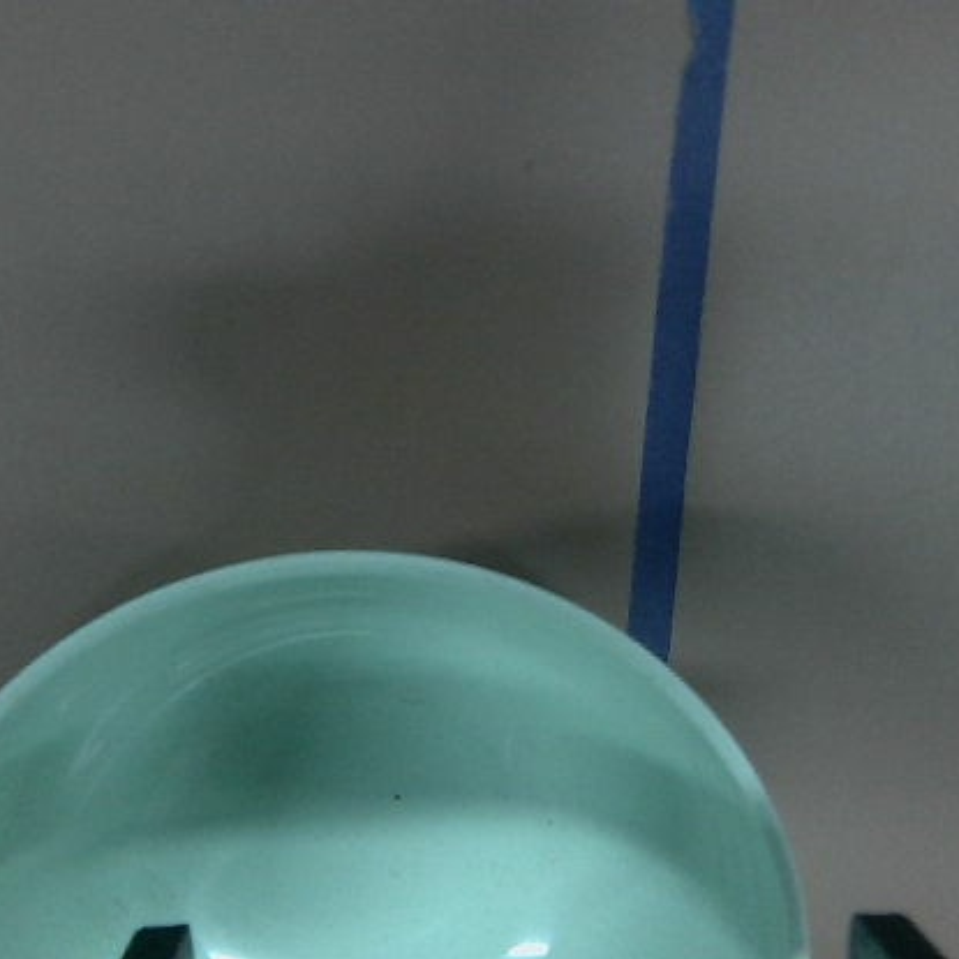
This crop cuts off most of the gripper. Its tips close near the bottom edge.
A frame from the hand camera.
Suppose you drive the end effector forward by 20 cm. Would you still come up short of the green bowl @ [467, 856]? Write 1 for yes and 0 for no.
0

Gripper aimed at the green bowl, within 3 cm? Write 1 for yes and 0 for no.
1

